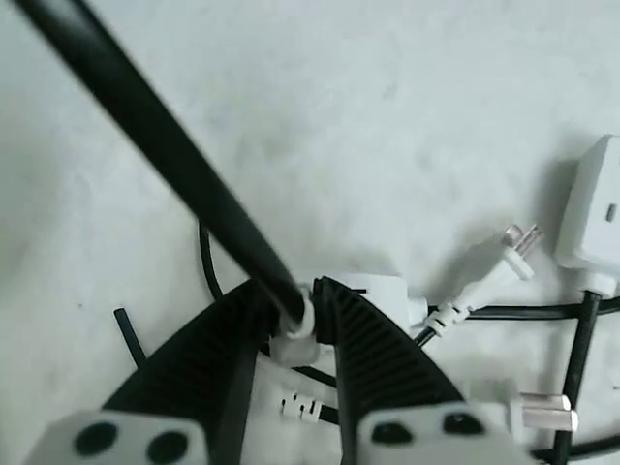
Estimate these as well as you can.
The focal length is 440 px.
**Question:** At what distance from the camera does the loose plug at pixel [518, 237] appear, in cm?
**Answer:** 16.9

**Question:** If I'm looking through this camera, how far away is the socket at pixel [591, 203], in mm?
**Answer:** 159

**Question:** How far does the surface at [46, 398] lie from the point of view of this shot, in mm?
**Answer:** 193

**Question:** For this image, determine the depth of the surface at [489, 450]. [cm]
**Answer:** 6.9

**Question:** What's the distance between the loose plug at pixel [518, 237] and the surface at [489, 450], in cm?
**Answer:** 11.7

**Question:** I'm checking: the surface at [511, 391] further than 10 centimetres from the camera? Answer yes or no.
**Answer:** yes

